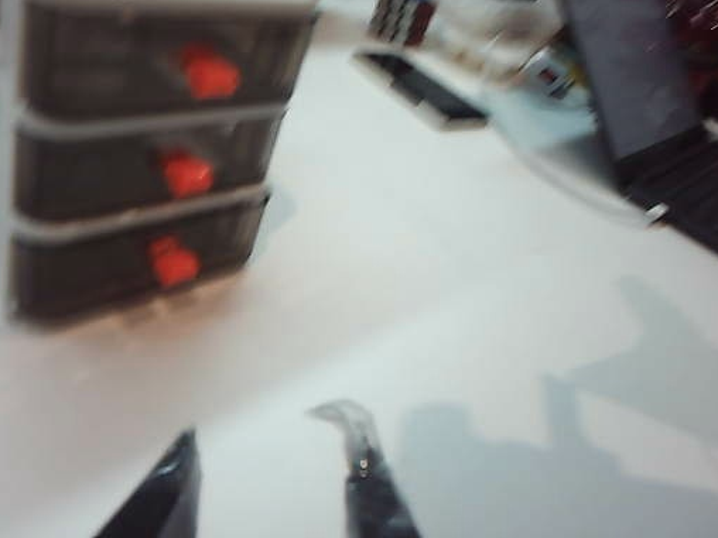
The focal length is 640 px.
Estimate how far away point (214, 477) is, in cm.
26.4
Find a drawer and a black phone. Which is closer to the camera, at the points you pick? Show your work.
Drawer: at (95, 64), depth ≈ 24.8 cm
Black phone: at (421, 89), depth ≈ 69.0 cm
Compare the depths: 24.8 < 69.0
Closer: drawer
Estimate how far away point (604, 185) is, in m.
0.64
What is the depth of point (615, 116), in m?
0.64
